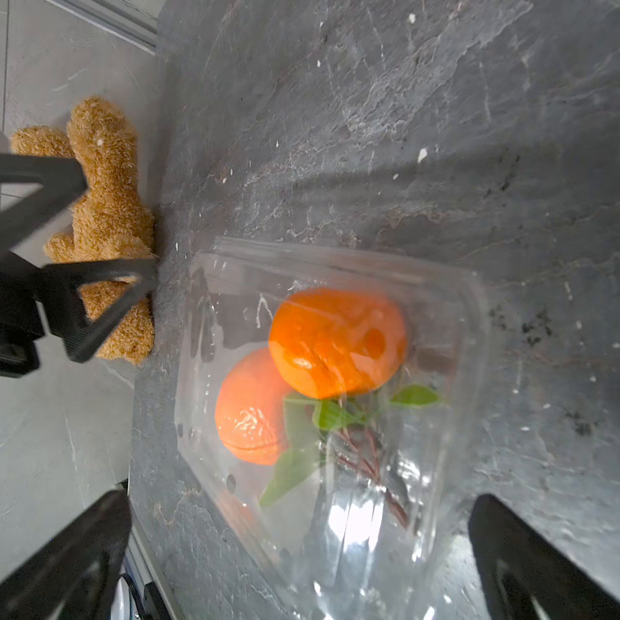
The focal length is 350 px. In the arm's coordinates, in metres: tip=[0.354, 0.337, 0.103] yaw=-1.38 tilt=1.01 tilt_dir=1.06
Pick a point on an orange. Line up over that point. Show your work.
Orange: pixel (337, 332)
Going straight down, the gripper lands at: (462, 453)
Offset right in the picture ≈ -0.027 m
Offset up in the picture ≈ 0.048 m
Picture right, in the arm's axes = (cos(yaw), sin(yaw)) = (cos(-1.38), sin(-1.38)) = (0.190, -0.982)
Picture up, in the arm's axes = (-sin(yaw), cos(yaw)) = (0.982, 0.190)
Move = offset right × picture right + offset up × picture up = -0.027 × (0.190, -0.982) + 0.048 × (0.982, 0.190) = (0.042, 0.036) m
New position = tip + move = (0.354, 0.337) + (0.042, 0.036) = (0.396, 0.373) m
Length of the move = √(0.042² + 0.036²) = 0.055 m
Lined up already (within 0.02 m)? 0.055 ≥ 0.02, so no
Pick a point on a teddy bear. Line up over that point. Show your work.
Teddy bear: pixel (113, 220)
Going straight down, the gripper lands at: (462, 453)
Offset right in the picture ≈ -0.393 m
Offset up in the picture ≈ 0.189 m
Picture right, in the arm's axes = (cos(yaw), sin(yaw)) = (cos(-1.38), sin(-1.38)) = (0.190, -0.982)
Picture up, in the arm's axes = (-sin(yaw), cos(yaw)) = (0.982, 0.190)
Move = offset right × picture right + offset up × picture up = -0.393 × (0.190, -0.982) + 0.189 × (0.982, 0.190) = (0.111, 0.422) m
New position = tip + move = (0.354, 0.337) + (0.111, 0.422) = (0.465, 0.759) m
Length of the move = √(0.111² + 0.422²) = 0.436 m
Lined up already (within 0.02 m)? 0.436 ≥ 0.02, so no
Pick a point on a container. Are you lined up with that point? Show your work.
Container: pixel (361, 485)
Going straight down, the gripper lands at: (462, 453)
Offset right in the picture ≈ -0.054 m
Offset up in the picture ≈ -0.025 m
Picture right, in the arm's axes = (cos(yaw), sin(yaw)) = (cos(-1.38), sin(-1.38)) = (0.190, -0.982)
Picture up, in the arm's axes = (-sin(yaw), cos(yaw)) = (0.982, 0.190)
Move = offset right × picture right + offset up × picture up = -0.054 × (0.190, -0.982) + (-0.025) × (0.982, 0.190) = (-0.035, 0.048) m
New position = tip + move = (0.354, 0.337) + (-0.035, 0.048) = (0.319, 0.385) m
Length of the move = √((-0.035)² + 0.048²) = 0.059 m
Lined up (within 0.02 m)? 0.059 ≥ 0.02, so no
